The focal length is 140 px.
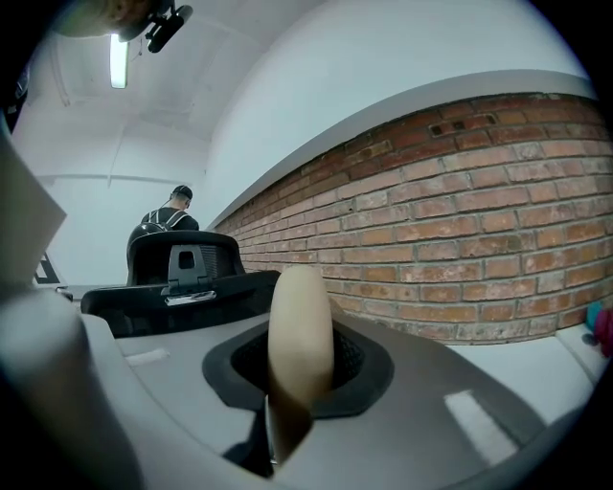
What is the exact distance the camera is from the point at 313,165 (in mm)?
631

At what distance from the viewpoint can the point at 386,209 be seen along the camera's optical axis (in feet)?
1.39

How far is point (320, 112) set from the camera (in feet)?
1.38

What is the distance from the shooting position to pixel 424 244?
0.34 m

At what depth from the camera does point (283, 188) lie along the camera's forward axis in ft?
2.59

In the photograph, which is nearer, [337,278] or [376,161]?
[376,161]

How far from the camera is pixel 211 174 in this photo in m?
1.69

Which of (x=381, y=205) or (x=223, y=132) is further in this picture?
(x=223, y=132)

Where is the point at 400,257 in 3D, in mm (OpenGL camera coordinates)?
(288, -59, -390)

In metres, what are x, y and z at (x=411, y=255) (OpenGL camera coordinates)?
(0.310, -0.049, -0.368)

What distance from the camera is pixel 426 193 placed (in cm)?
33.6

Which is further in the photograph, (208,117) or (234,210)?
(208,117)

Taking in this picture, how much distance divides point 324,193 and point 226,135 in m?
1.55

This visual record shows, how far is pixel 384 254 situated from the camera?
426 mm

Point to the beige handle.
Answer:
(299,334)

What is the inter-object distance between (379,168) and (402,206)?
0.15 meters

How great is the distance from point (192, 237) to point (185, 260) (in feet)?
0.24

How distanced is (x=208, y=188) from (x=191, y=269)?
2.06 meters
